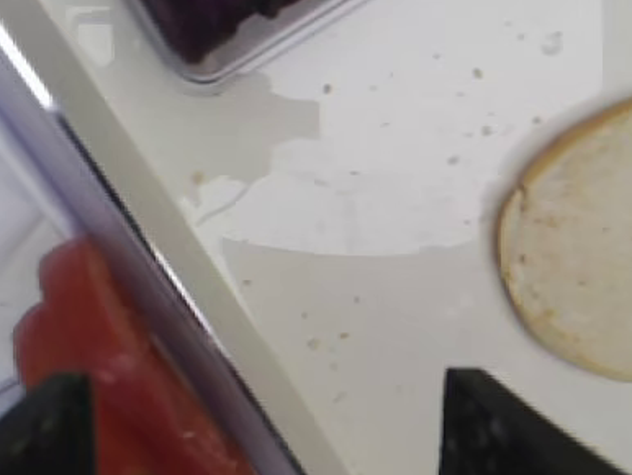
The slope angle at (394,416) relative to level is 0°.
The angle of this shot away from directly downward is 21°.
